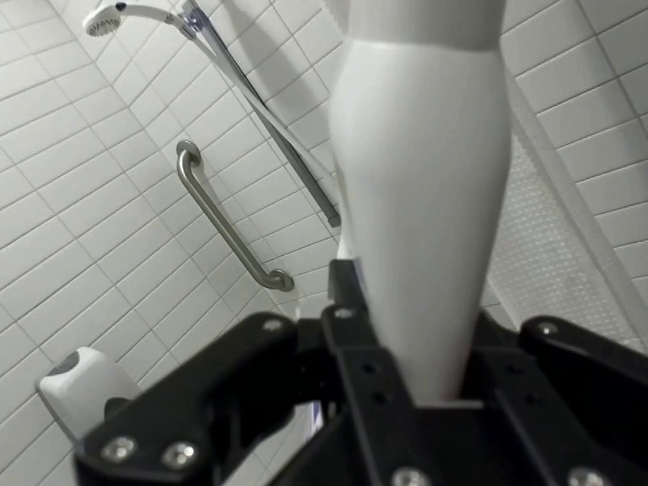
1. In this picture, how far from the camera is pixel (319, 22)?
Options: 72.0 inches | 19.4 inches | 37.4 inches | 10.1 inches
37.4 inches
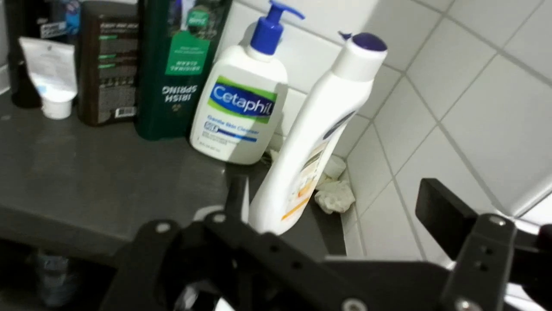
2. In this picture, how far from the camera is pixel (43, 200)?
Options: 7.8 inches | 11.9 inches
11.9 inches
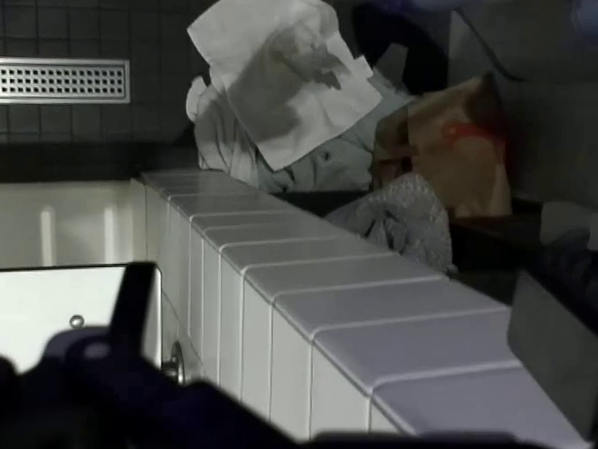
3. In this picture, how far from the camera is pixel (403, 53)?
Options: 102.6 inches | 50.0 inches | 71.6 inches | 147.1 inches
50.0 inches
